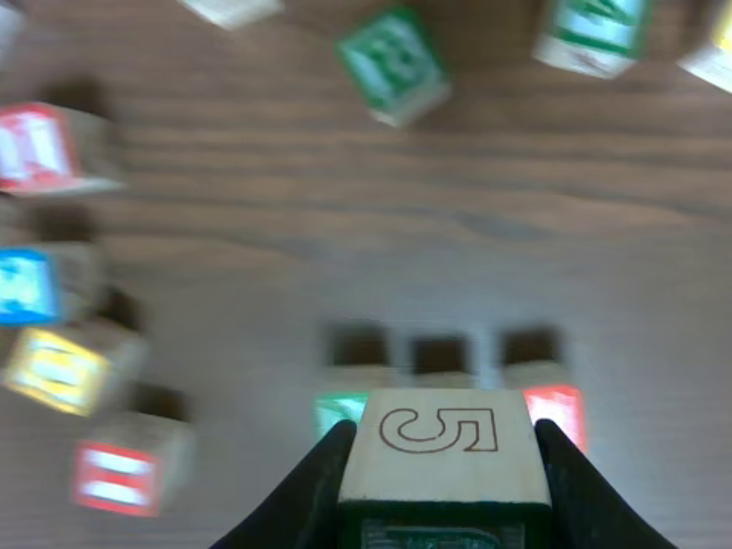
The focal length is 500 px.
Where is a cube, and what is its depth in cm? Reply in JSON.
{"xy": [134, 456], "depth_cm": 20.9}
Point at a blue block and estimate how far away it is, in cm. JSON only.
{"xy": [12, 281], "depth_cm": 19.7}
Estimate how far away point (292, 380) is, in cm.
23.4
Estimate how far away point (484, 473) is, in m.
0.074
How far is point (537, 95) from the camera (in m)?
0.212
